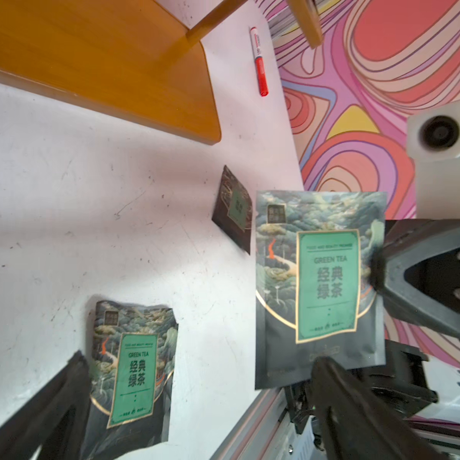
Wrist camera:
- Aligning with the green label at <328, 251>. Lateral correction? Vertical correction?
- 6.3 centimeters to the right and 2.1 centimeters up
- gripper pushed 2 centimeters where it points... still short of the green label at <328, 251>? Write 1 for yes and 0 for no.
- 1
